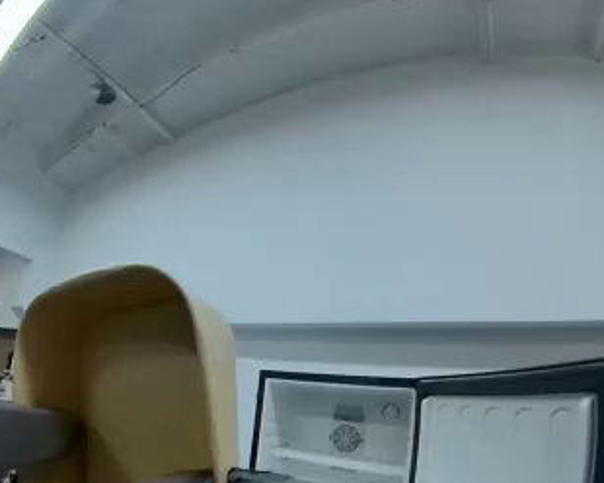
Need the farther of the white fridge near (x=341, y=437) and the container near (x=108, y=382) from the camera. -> white fridge
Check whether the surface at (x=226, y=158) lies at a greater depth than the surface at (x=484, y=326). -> Yes.
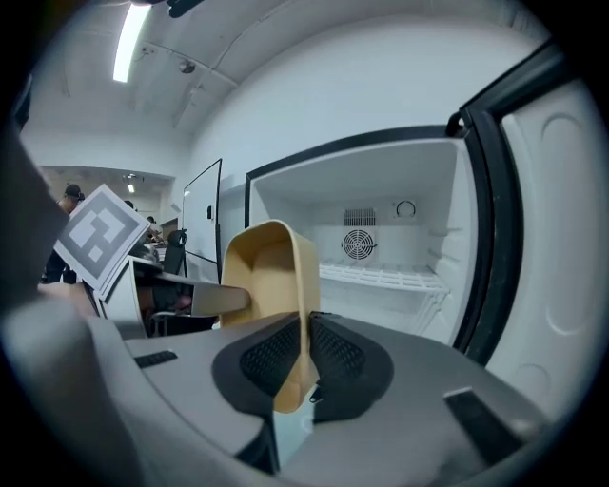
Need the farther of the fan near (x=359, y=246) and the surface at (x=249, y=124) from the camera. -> surface at (x=249, y=124)
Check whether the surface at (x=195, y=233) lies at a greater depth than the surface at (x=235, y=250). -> Yes.
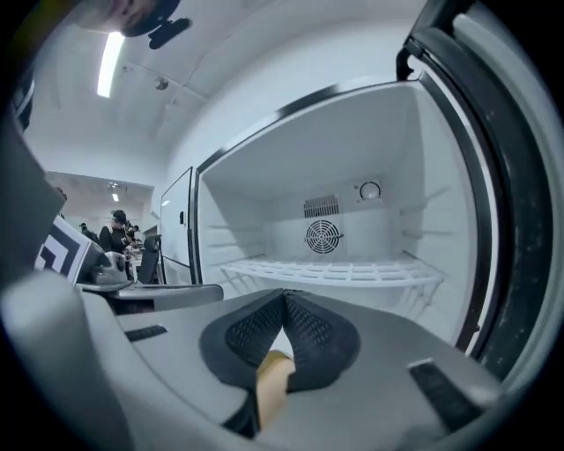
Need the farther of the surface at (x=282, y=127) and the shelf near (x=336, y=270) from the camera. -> shelf near (x=336, y=270)
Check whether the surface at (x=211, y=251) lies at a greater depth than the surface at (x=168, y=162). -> No.
